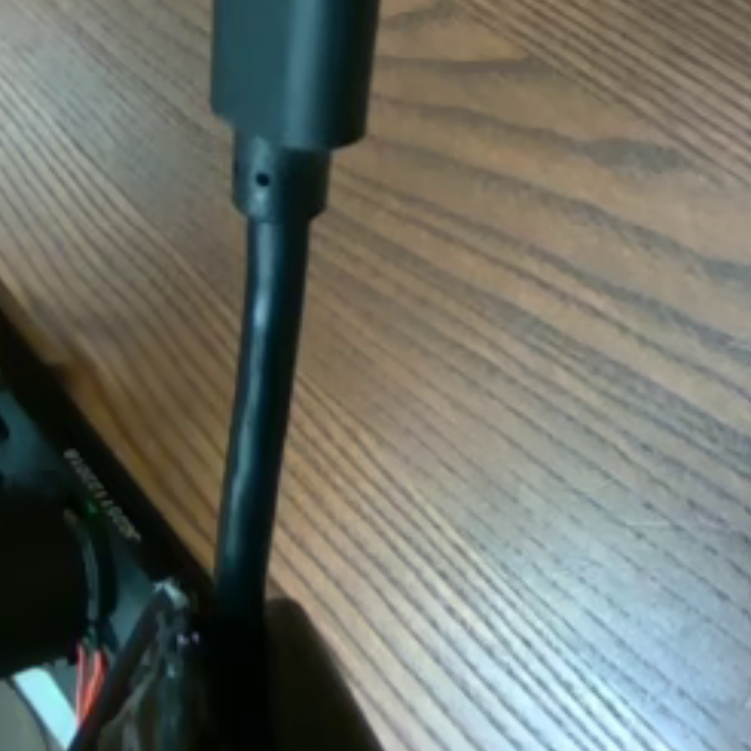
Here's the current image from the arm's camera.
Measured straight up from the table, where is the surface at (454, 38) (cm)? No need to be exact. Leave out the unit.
0
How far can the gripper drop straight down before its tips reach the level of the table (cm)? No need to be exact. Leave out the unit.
18
